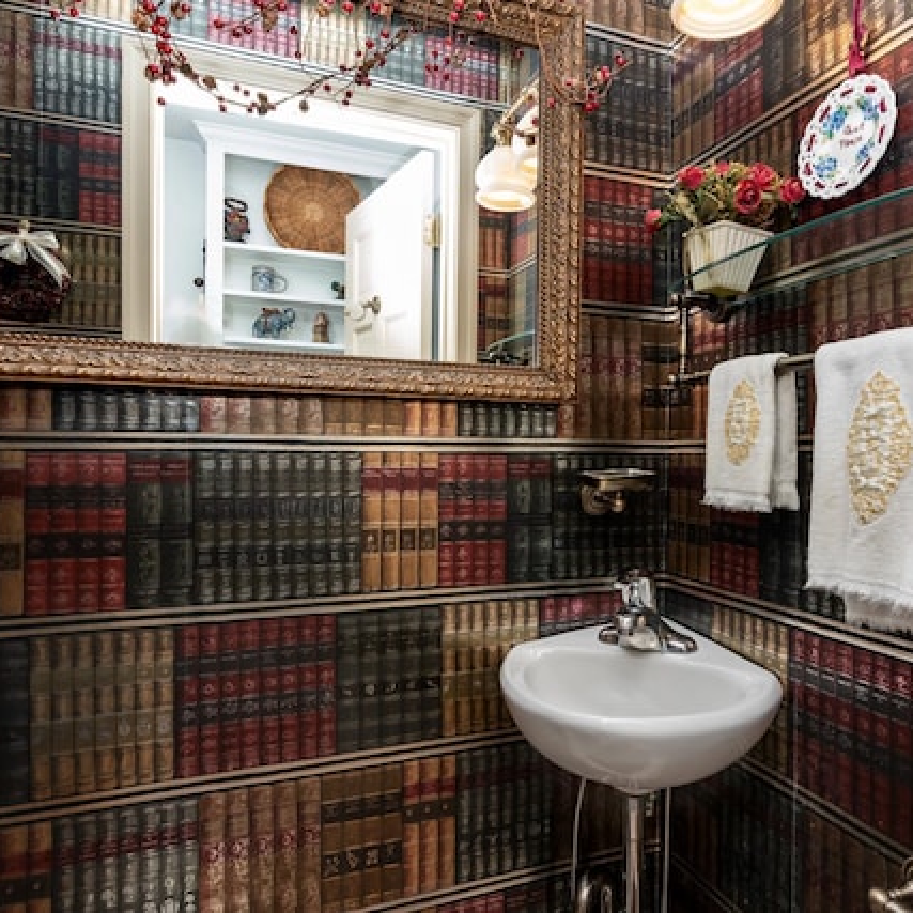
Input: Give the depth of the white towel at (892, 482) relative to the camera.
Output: 1.03 metres
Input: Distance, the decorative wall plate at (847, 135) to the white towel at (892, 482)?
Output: 0.53 metres
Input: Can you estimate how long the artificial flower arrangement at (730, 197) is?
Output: 0.24 metres
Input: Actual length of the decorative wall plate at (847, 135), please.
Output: 0.20 metres
